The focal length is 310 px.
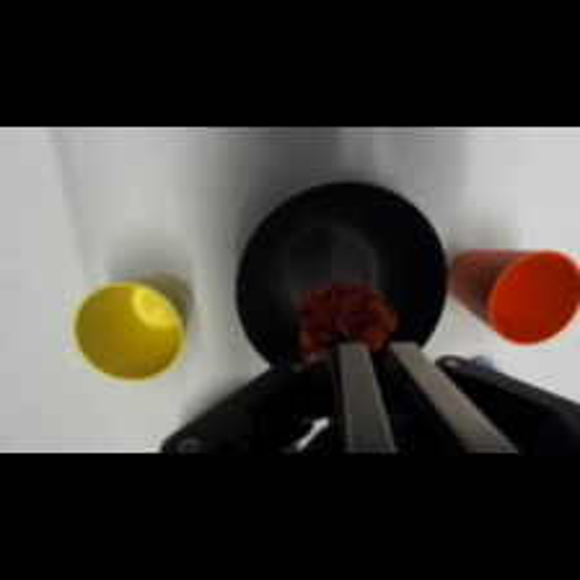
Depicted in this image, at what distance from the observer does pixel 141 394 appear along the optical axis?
13.00 inches

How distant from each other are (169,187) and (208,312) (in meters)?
0.121

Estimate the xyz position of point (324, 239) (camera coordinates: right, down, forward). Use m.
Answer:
(0.032, -0.052, 0.300)

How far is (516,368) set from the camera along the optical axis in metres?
0.358

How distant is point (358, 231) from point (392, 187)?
5.3 cm

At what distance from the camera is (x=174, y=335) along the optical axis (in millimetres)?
299

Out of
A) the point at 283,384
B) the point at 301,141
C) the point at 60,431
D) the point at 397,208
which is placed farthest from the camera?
the point at 60,431

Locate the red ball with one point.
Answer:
[345, 319]

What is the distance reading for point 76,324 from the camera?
229 millimetres

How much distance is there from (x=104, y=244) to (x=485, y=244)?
37.1 cm

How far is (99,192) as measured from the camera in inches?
10.97

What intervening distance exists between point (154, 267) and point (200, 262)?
44mm

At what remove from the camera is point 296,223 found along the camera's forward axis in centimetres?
28.4

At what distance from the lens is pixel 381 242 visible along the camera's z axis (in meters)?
0.294

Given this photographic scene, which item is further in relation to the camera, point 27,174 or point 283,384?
point 27,174

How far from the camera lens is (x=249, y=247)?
0.240m

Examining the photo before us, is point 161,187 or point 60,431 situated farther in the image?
point 60,431

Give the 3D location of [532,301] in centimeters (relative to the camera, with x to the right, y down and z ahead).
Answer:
(22.3, 0.7, 29.0)
